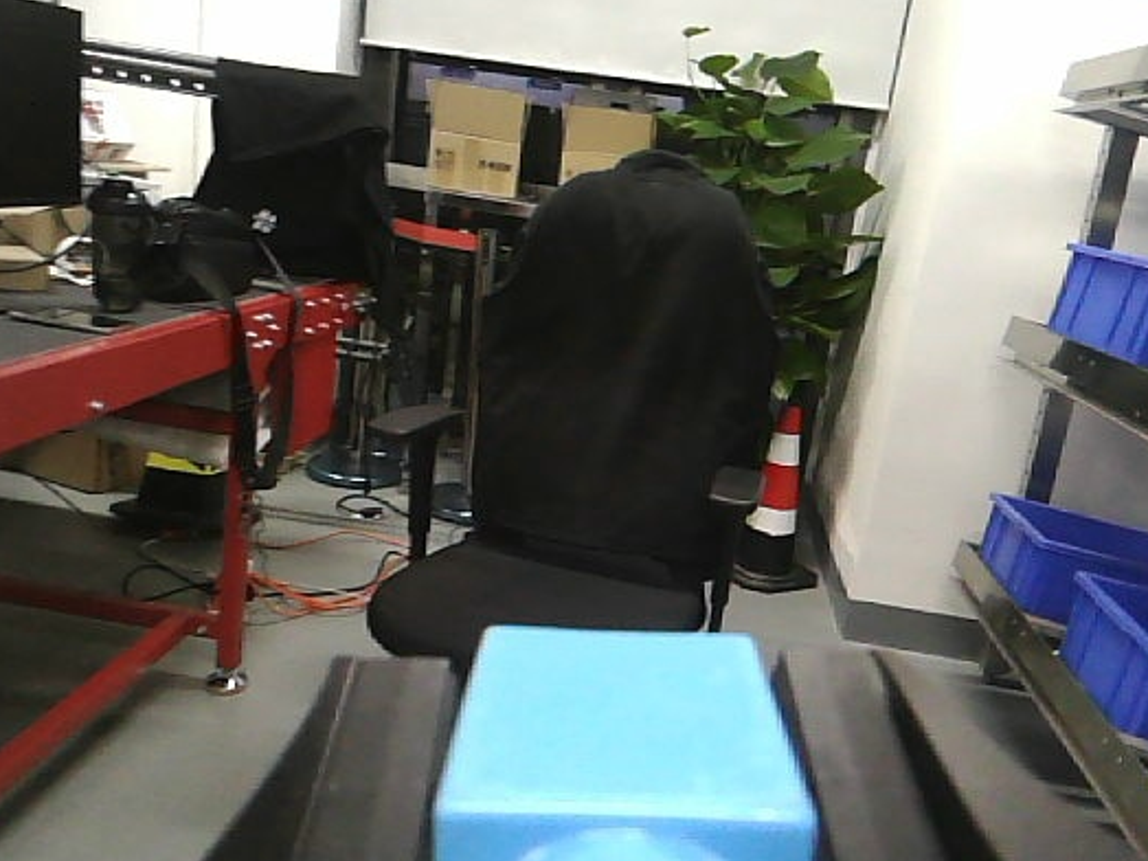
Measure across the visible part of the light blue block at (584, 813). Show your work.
Actual size: about 2.8 cm
Endpoints: (435, 813), (813, 813)
Size in the image = 813 - 435 = 378 px
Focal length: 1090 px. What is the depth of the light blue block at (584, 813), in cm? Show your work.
Distance = focal length * actual size / size in the image = 1090 * 2.8 / 378 = 8.1 cm
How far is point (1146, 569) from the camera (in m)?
1.869
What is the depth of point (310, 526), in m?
2.662
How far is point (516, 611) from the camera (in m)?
1.500
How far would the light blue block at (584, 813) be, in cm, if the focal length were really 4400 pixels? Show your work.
Distance = focal length * actual size / size in the image = 4400 * 2.8 / 378 = 32.6 cm
